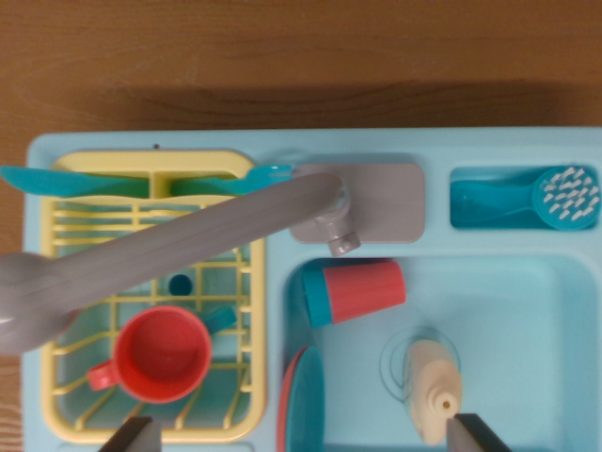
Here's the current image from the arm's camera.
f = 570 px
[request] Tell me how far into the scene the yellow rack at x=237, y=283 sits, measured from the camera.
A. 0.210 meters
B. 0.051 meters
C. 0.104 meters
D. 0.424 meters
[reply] D.
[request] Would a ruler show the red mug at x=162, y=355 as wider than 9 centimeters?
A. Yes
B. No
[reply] B.
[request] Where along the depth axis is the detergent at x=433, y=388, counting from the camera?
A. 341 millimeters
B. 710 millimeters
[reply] A.
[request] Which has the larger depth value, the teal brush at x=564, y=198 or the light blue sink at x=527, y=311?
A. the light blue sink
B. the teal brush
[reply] A.
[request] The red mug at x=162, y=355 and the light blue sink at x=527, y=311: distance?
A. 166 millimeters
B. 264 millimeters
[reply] B.
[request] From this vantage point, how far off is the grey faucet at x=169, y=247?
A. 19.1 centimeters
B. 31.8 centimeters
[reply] A.
